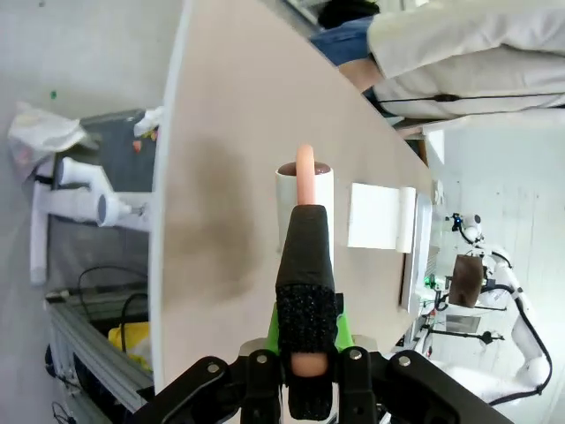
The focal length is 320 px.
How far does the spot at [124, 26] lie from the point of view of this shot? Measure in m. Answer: 0.949
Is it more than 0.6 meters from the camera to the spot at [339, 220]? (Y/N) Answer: N
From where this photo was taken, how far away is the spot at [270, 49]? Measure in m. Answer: 0.313
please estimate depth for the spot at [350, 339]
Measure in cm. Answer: 11.2
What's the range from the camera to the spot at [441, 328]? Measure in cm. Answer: 252.9
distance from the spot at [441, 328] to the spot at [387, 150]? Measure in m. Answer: 2.498
